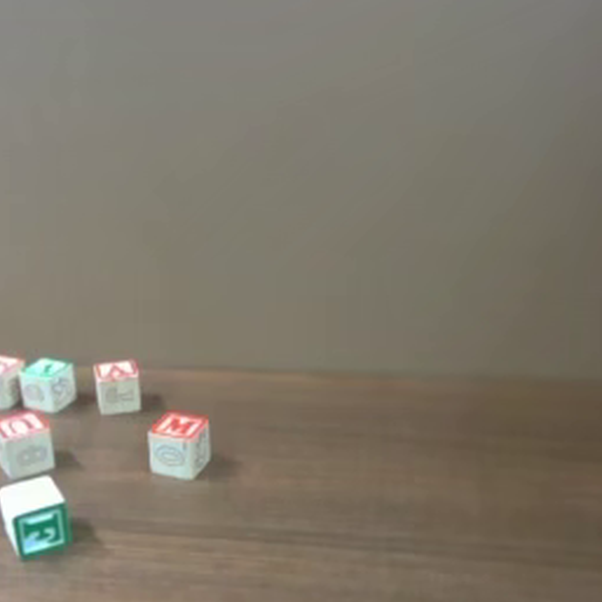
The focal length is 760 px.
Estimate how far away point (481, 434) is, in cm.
53.8
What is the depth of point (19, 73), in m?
0.552
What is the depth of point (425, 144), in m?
0.552
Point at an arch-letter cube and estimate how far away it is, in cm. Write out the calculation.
Position in the image: (33, 504)
Edge pixels: (25, 480), (45, 552)
Apparent span = sqrt((45 - 25)^2 + (552 - 480)^2) = 75 px
Actual span: about 4.1 cm
Distance = focal length * actual span / apparent span = 760 * 4.1 / 75 = 41.5 cm
